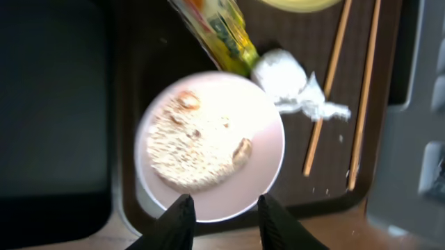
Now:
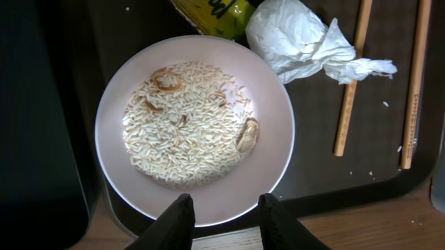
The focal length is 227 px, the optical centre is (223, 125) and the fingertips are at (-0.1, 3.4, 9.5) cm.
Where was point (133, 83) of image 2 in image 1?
[164, 100]
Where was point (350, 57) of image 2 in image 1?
[322, 101]
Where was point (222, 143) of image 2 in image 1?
[222, 156]
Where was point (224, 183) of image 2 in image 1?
[220, 190]
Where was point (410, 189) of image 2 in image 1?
[353, 204]
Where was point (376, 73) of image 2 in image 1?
[337, 113]
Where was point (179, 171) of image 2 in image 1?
[187, 177]
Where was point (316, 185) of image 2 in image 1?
[288, 198]
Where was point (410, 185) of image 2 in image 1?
[353, 201]
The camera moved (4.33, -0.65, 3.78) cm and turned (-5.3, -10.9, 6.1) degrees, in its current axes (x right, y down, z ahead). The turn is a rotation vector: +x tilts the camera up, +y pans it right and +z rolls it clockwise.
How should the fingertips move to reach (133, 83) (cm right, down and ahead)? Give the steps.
Same point in image 1: (164, 100)
Lens distortion: small
With the camera's turn undone = (164, 100) rotated by (5.3, 10.9, -6.1) degrees = (205, 84)
Shift in x = 205 - 133 = 72 px
Pixels from centre = 205 - 223 = -18 px
Depth = (focal length * move right - pixels from centre * move ahead) / shift = (227 * 4.33 - (-18) * 3.78) / 72 = (982.91 - (-68.04)) / 72 = 1050.95 / 72 = 14.6 cm
Right of the camera = (x - centre x) * depth / focal length = (133 - 223) * 14.6 / 227 = -5.8 cm
Down from the camera = (y - centre y) * depth / focal length = (83 - 125) * 14.6 / 227 = -2.7 cm
From the fingertips = (right, down, depth) - fingertips = (-5.8, -2.7, 14.6) - (-0.1, 3.4, 9.5) = (-5.7, -6.1, 5.1) cm
Would closing now pinch that exact spot? no
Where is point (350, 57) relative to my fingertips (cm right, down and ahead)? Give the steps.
Same point in image 1: (322, 101)
Lens distortion: small
With the camera's turn undone = (322, 101) rotated by (5.3, 10.9, -6.1) degrees = (376, 61)
Shift in x = 376 - 350 = 26 px
Pixels from centre = 376 - 223 = 153 px
Depth = (focal length * move right - pixels from centre * move ahead) / shift = (227 * 4.33 - 153 * 3.78) / 26 = (982.91 - 578.34) / 26 = 404.57 / 26 = 15.6 cm
Right of the camera = (x - centre x) * depth / focal length = (350 - 223) * 15.6 / 227 = 8.7 cm
Down from the camera = (y - centre y) * depth / focal length = (57 - 125) * 15.6 / 227 = -4.7 cm
From the fingertips = (right, down, depth) - fingertips = (8.7, -4.7, 15.6) - (-0.1, 3.4, 9.5) = (8.8, -8.1, 6.1) cm
Would closing now pinch that exact spot? no
